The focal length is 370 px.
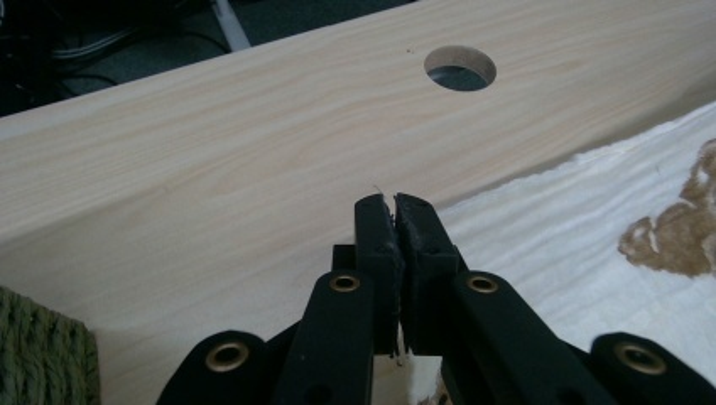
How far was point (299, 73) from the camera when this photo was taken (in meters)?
0.25

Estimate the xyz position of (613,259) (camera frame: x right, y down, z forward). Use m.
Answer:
(0.126, 0.028, 0.180)

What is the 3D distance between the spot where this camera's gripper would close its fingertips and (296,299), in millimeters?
77

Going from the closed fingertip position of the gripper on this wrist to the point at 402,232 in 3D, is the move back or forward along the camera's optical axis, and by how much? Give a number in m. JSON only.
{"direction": "back", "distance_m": 0.019}

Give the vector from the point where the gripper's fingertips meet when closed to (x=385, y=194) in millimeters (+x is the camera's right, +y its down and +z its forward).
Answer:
(5, -12, 86)

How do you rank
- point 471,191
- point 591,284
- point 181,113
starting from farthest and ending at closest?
point 181,113
point 471,191
point 591,284

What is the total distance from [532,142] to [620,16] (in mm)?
168

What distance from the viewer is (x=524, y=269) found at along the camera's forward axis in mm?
177

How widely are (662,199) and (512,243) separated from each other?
0.09m

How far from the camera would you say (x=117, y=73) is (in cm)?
123.9

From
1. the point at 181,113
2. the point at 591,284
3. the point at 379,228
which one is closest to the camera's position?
the point at 379,228

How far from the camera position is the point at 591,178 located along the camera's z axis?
205mm

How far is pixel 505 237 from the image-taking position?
0.19 meters

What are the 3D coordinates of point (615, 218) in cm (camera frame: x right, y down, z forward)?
(13.5, 0.8, 19.2)

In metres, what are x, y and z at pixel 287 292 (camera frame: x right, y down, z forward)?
(-0.033, 0.042, 0.170)

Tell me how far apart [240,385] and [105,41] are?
160.3cm

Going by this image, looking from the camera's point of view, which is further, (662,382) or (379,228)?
(379,228)

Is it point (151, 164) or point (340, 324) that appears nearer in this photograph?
point (340, 324)

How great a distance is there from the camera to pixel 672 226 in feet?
0.62

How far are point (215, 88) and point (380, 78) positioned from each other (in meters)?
0.11

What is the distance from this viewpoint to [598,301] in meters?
0.17

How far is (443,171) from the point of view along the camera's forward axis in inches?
8.15

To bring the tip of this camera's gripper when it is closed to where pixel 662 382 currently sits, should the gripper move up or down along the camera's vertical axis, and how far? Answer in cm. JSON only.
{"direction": "down", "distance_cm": 1.8}

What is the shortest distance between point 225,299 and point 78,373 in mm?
58

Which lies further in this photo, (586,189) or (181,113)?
(181,113)

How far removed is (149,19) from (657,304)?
1.60 metres

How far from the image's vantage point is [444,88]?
242 millimetres
